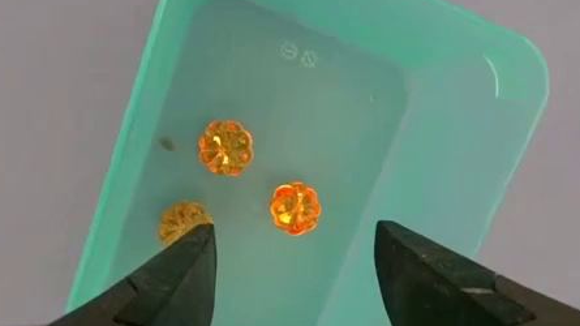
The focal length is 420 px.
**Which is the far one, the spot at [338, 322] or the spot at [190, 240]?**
The spot at [338, 322]

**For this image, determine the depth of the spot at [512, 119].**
6.1 in

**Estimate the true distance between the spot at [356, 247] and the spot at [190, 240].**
5.2 in

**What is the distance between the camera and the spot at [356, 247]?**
8.3 in

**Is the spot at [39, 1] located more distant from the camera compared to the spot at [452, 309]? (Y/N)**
Y

